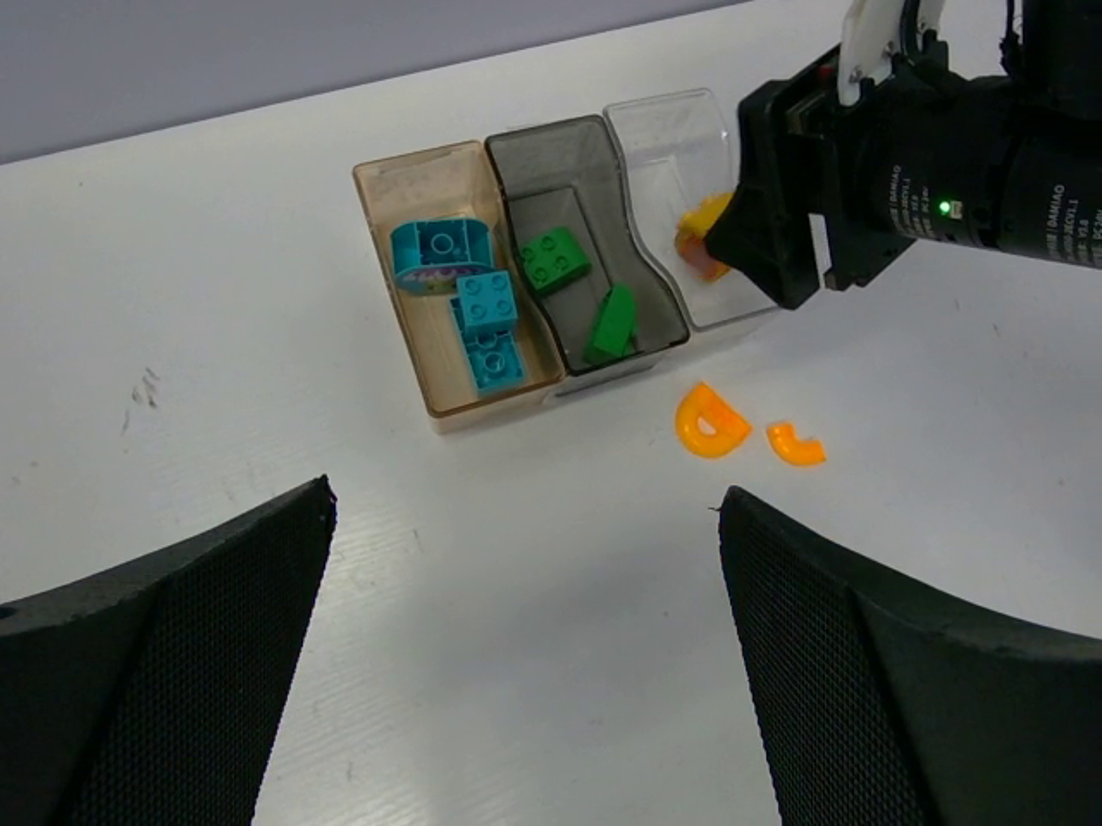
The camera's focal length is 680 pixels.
Question: Checking: how far is the green brick near (553, 258) from my camera right now? Round it.
Answer: About 45 cm.

Question: Would the green brick near (553, 258) make it through a 3 cm-wide passage?
Answer: Nope.

